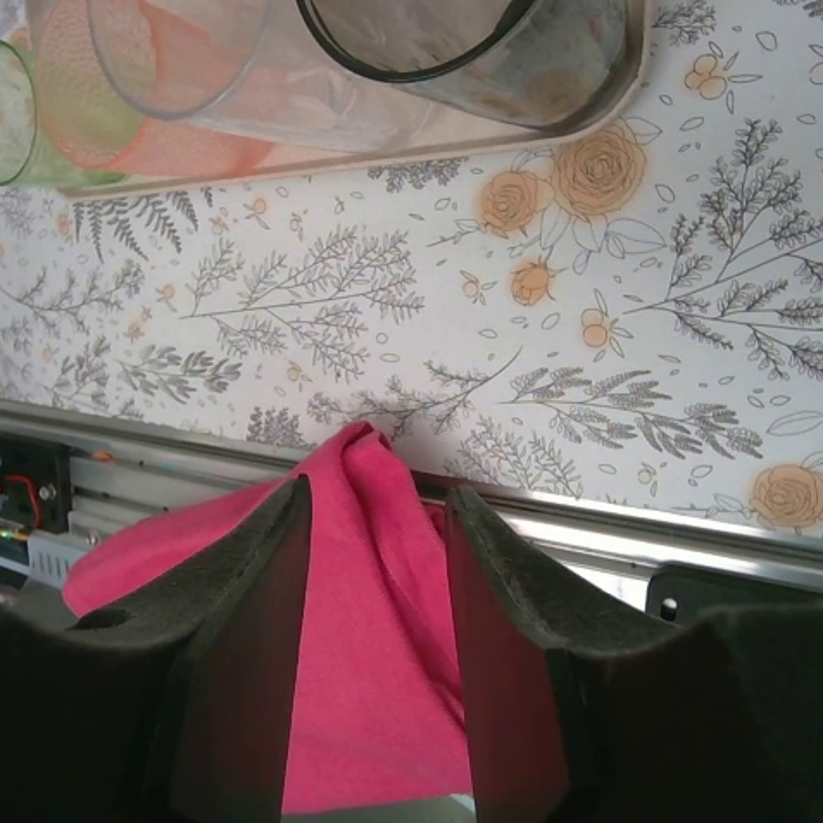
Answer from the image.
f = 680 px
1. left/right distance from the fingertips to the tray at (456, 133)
right: 0.034 m
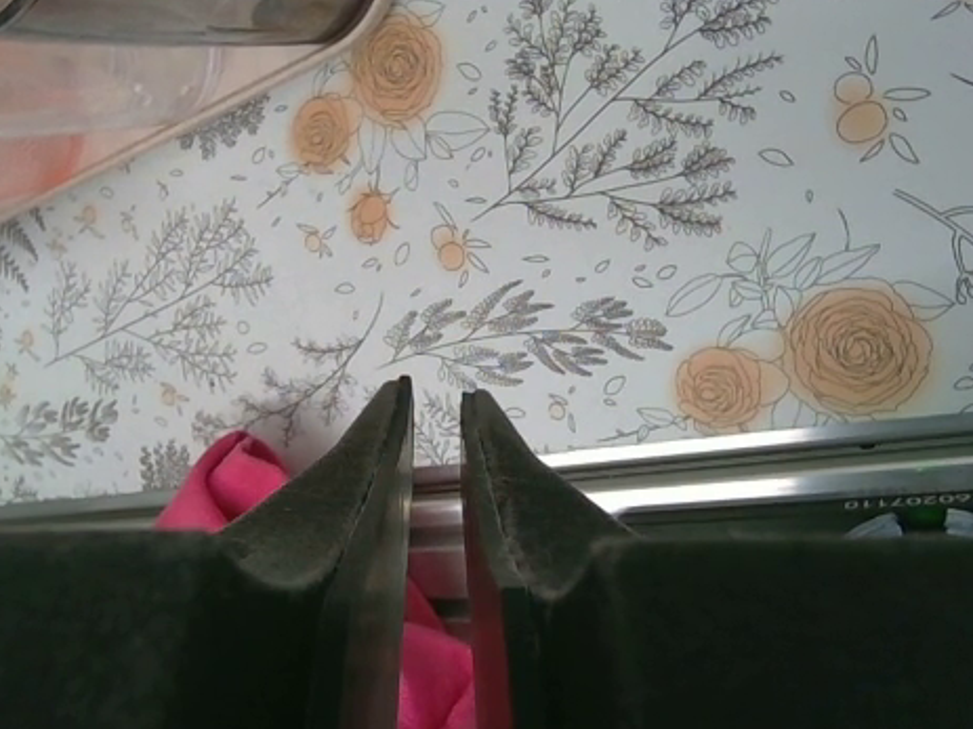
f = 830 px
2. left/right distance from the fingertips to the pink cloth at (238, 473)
left: 0.079 m
